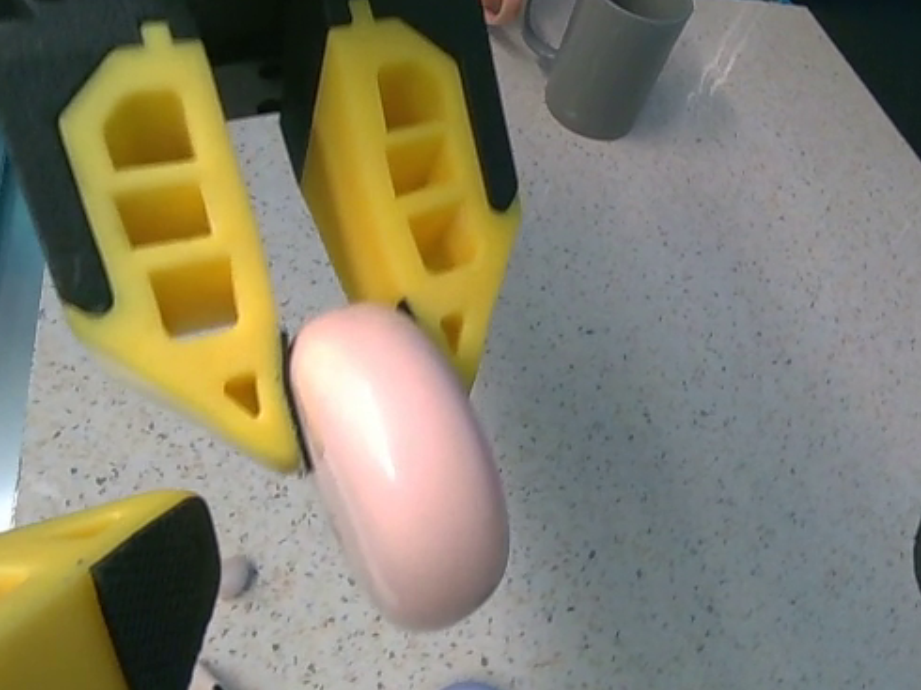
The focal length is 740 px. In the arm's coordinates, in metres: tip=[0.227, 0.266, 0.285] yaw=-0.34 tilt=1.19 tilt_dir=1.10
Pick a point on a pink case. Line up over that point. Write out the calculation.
Pink case: pixel (405, 463)
Going straight down, the gripper lands: below the picture
Offset right in the picture ≈ -0.021 m
Offset up in the picture ≈ 0.005 m
Picture right, in the arm's axes = (cos(yaw), sin(yaw)) = (cos(-0.34), sin(-0.34)) = (0.943, -0.333)
Picture up, in the arm's axes = (-sin(yaw), cos(yaw)) = (0.333, 0.943)
Move = offset right × picture right + offset up × picture up = -0.021 × (0.943, -0.333) + 0.005 × (0.333, 0.943) = (-0.018, 0.012) m
New position = tip + move = (0.227, 0.266) + (-0.018, 0.012) = (0.209, 0.278) m
Length of the move = √((-0.018)² + 0.012²) = 0.022 m
Already lined up (within 0.02 m)? 0.022 ≥ 0.02, so no
